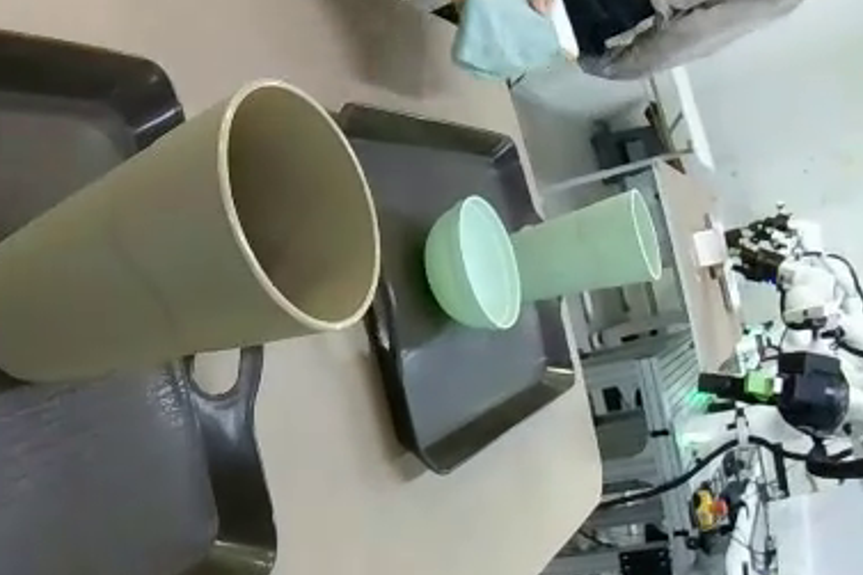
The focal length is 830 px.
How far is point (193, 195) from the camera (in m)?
0.262
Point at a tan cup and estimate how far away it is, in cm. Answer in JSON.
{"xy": [232, 237], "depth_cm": 25.4}
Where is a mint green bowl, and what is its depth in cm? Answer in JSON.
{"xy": [472, 271], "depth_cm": 67.2}
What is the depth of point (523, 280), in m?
0.746
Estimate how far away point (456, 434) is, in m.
0.695
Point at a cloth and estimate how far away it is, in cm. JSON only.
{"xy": [493, 12], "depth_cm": 69.4}
